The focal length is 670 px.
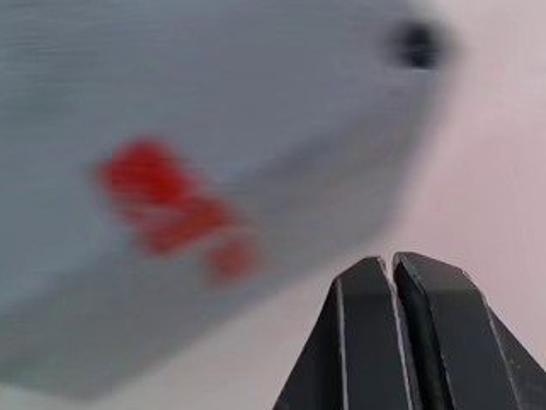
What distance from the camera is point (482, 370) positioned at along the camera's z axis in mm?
65

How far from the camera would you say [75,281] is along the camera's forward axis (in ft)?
0.306

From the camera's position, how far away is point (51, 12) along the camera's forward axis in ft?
0.340

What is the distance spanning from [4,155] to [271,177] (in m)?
0.037

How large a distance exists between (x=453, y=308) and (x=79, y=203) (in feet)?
0.171

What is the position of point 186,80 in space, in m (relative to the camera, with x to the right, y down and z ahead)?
(-0.012, -0.018, 0.099)

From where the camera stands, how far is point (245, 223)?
0.353ft

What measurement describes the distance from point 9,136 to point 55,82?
0.010 meters

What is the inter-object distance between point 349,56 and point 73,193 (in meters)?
0.044

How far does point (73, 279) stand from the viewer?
9.2 cm

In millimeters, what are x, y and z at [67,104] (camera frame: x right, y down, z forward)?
(-29, -14, 98)

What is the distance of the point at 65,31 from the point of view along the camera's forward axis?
0.102 metres

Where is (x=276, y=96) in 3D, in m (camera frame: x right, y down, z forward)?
(0.001, -0.016, 0.097)

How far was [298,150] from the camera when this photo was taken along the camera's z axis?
3.74 inches

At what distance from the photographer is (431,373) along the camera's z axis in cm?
6.6

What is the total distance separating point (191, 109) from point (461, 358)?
0.053 meters

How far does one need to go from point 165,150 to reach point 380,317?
40mm

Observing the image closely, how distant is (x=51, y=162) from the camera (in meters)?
0.096
